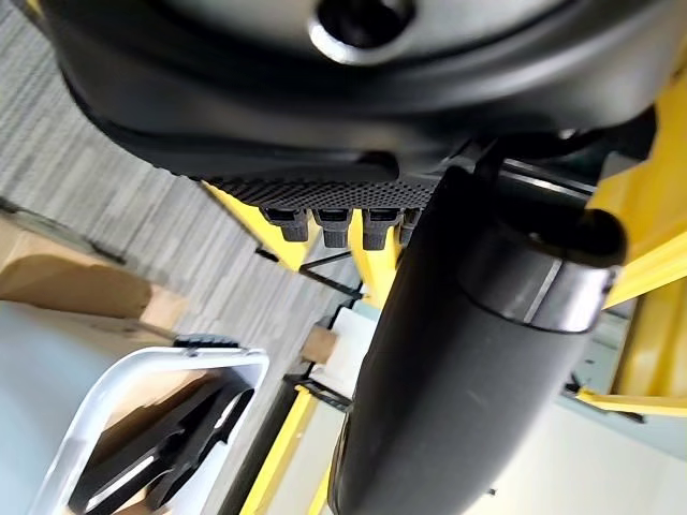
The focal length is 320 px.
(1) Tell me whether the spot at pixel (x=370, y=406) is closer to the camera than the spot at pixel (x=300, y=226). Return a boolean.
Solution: True
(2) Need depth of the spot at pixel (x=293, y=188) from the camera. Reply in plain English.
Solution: The z-distance from the camera to the spot at pixel (x=293, y=188) is 8.4cm.
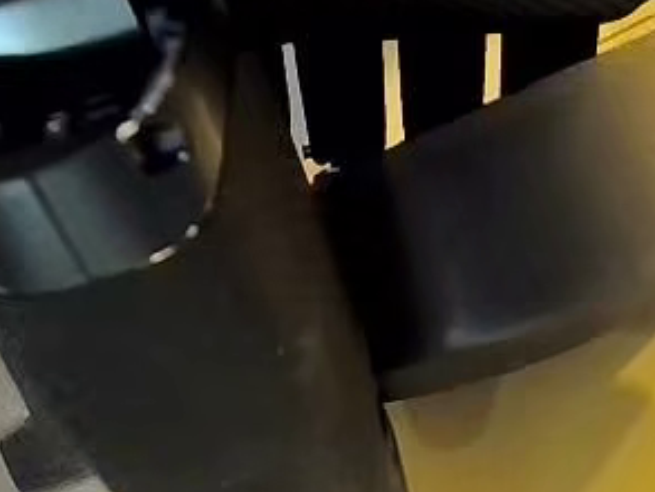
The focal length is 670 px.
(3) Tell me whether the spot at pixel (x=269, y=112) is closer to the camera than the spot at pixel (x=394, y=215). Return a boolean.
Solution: True
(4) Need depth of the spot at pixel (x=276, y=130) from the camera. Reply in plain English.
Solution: The z-distance from the camera to the spot at pixel (x=276, y=130) is 6.3cm.
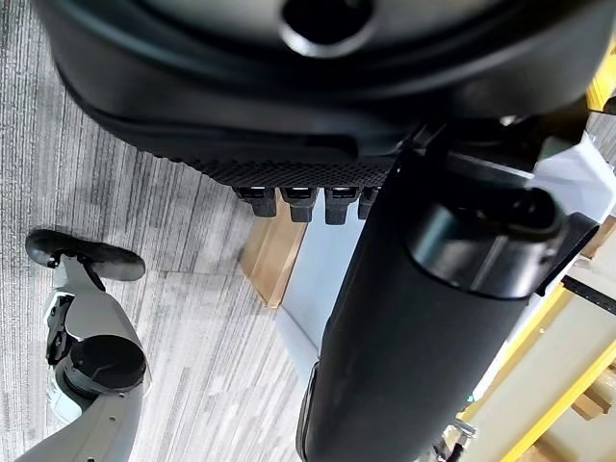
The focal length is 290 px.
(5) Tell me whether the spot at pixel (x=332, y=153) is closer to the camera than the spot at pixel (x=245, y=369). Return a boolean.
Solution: True
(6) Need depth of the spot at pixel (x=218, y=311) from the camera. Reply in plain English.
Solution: The z-distance from the camera to the spot at pixel (x=218, y=311) is 74.1cm.
